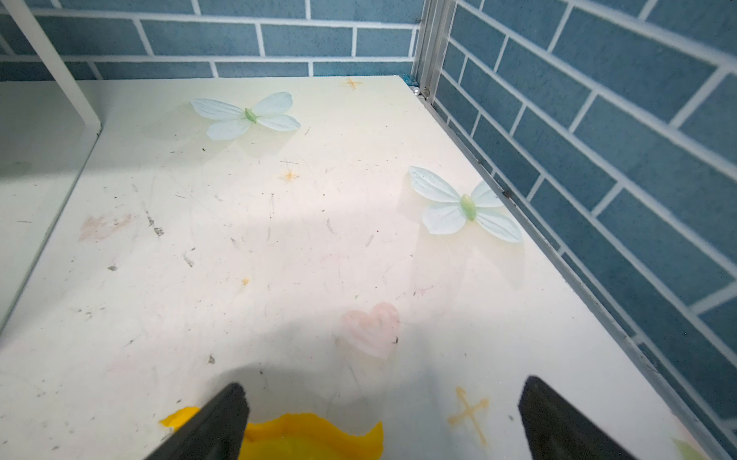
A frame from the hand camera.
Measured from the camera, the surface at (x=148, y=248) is 19.3 centimeters away.
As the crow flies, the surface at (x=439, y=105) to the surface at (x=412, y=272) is 33.6 centimeters.
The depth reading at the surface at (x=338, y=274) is 19.5 centimeters.
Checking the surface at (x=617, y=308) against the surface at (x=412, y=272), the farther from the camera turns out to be the surface at (x=617, y=308).
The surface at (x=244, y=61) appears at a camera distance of 37.6 centimeters.
